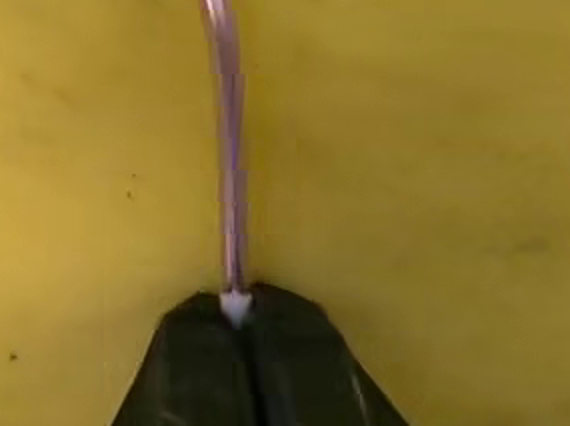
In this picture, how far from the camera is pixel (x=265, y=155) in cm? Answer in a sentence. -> It's 9.4 centimetres away.
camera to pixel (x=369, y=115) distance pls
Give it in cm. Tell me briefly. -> Somewhere near 9.4 centimetres.
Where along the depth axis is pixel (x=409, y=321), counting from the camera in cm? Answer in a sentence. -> It's 10.0 centimetres away.
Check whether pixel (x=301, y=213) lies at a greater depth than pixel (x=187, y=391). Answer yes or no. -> Yes
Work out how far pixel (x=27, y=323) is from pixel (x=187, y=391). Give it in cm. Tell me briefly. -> Close to 3.3 centimetres.
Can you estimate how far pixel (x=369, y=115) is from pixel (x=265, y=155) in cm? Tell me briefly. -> Approximately 1.3 centimetres.
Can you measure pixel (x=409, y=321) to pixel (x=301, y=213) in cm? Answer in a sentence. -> It comes to 1.9 centimetres.
